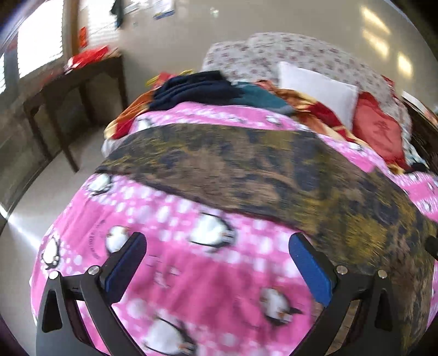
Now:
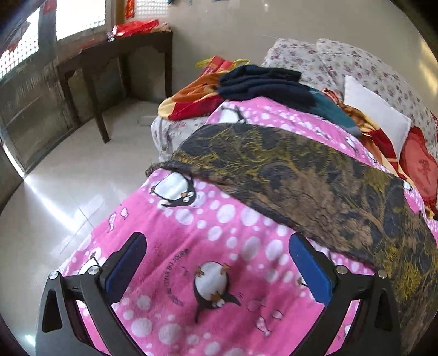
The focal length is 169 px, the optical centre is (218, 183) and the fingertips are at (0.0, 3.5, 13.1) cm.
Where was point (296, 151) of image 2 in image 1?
[187, 137]
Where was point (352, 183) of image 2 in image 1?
[247, 149]
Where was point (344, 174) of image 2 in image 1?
[238, 144]
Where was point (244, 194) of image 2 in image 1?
[139, 176]
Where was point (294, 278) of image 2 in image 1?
[184, 237]
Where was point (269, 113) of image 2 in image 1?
[174, 113]
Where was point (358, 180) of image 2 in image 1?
[254, 145]
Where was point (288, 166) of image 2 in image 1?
[182, 150]
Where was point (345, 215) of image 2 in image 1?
[242, 178]
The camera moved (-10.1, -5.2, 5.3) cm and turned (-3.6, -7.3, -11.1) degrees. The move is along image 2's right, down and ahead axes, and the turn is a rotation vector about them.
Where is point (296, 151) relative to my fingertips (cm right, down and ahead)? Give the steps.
In image 1: (187, 137)
Lens distortion: too large to triangulate
Depth ≈ 20.5 cm
Right of the camera ≈ 10.4 cm
Down from the camera ≈ -4.4 cm
From the fingertips = (right, down, depth) - fingertips = (10.4, -4.4, 20.5) - (0.0, 3.5, 13.1) = (10.4, -7.9, 7.4) cm
Between the fingers? no
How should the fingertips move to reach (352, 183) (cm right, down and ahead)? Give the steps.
In image 1: (247, 149)
Lens distortion: too large to triangulate
Depth ≈ 17.8 cm
Right of the camera ≈ 18.5 cm
Down from the camera ≈ 0.0 cm
From the fingertips = (right, down, depth) - fingertips = (18.5, 0.0, 17.8) - (0.0, 3.5, 13.1) = (18.5, -3.5, 4.7) cm
Between the fingers? no
